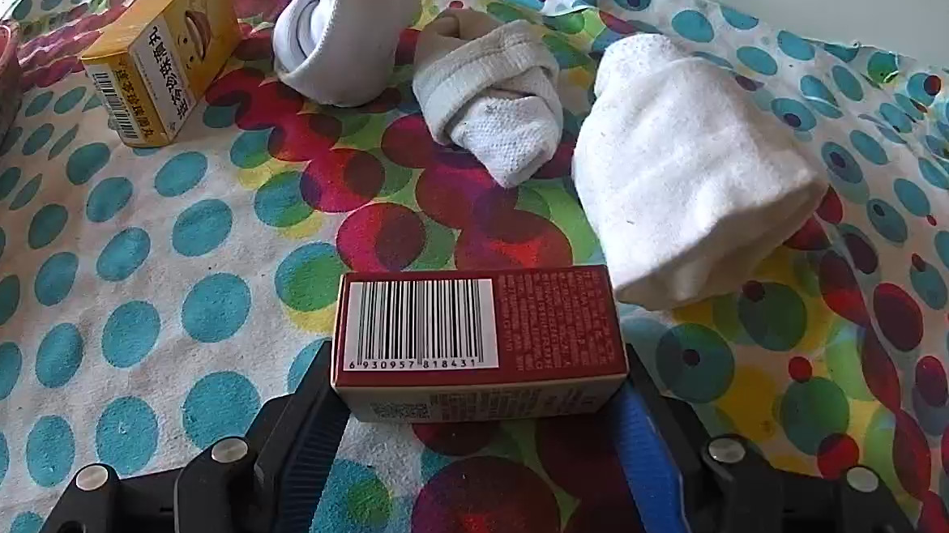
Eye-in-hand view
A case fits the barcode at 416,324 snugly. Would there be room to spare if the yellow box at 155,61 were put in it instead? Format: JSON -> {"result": "no"}
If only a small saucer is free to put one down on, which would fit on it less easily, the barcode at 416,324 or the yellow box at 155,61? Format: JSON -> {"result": "the yellow box"}
